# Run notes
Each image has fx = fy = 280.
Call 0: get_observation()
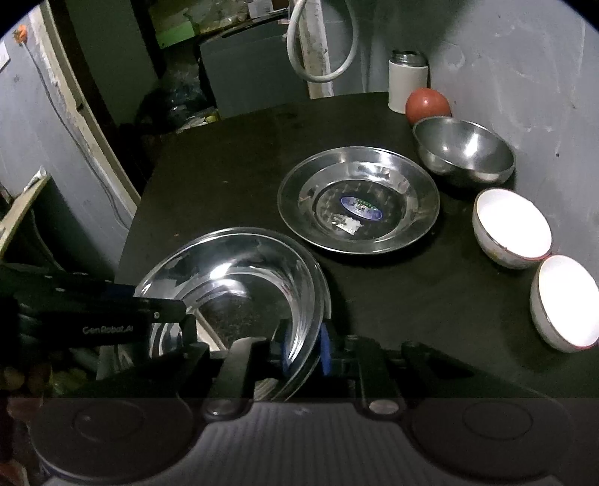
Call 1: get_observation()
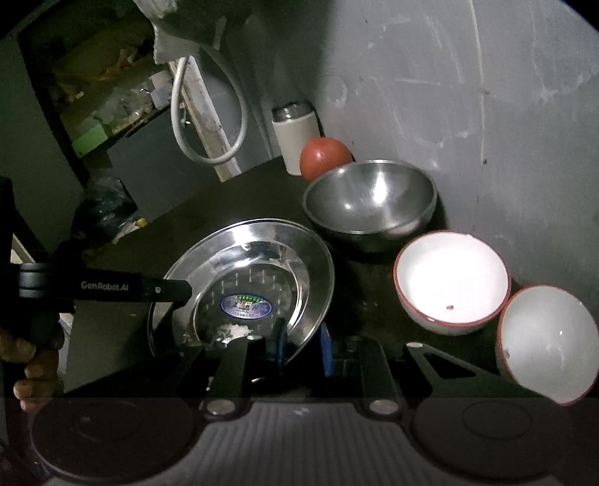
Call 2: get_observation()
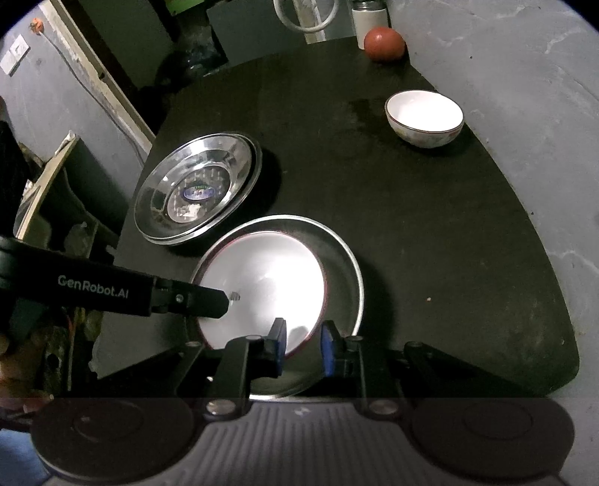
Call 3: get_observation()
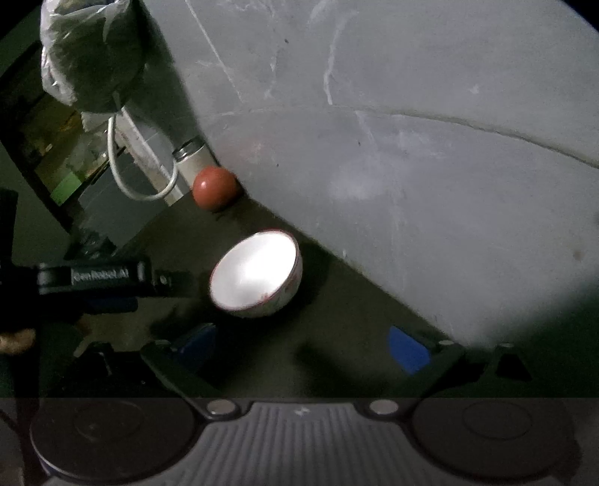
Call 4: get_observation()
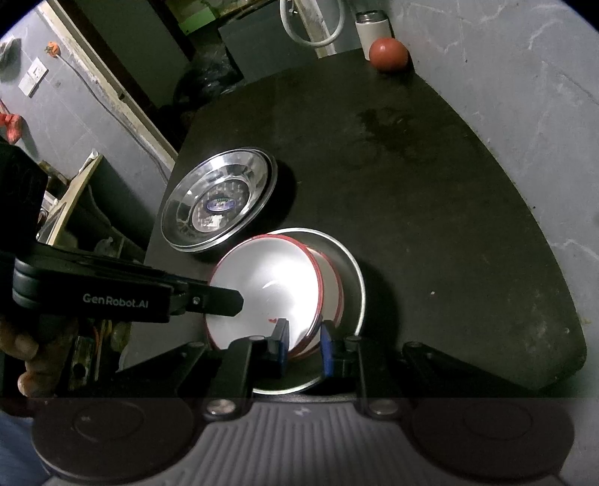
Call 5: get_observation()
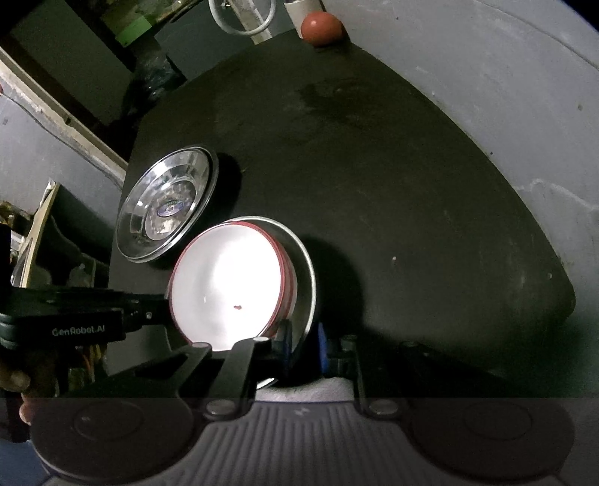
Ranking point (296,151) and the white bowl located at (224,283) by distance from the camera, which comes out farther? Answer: point (296,151)
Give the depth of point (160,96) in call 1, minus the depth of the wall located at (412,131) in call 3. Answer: 131.6 cm
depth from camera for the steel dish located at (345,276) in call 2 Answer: around 16.4 cm
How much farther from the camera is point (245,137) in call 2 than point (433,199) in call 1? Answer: 9.0 cm
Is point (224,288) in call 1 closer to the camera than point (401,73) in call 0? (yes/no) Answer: yes
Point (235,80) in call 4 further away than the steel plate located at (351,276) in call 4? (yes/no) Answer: yes
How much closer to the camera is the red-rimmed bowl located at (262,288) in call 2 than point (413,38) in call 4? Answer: 13.8 cm
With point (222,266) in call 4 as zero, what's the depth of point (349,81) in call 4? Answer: around 24.6 cm
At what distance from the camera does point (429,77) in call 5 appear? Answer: around 23.2 cm
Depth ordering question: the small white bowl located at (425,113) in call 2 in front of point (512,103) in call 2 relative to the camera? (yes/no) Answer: no
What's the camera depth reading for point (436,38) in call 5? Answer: around 17.5 cm
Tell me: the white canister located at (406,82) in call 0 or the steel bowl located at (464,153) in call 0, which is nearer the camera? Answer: the steel bowl
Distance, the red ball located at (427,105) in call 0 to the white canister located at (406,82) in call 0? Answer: around 7.7 cm
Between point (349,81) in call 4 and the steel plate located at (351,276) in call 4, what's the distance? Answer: around 42.5 cm
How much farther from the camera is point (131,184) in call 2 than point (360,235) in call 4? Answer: 81.1 cm
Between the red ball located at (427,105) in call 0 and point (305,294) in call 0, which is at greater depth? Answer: the red ball located at (427,105) in call 0
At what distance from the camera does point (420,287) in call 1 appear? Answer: around 19.2 cm
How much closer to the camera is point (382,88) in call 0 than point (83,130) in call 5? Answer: 14.7 cm
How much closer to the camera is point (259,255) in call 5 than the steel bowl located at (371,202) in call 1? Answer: 10.6 cm
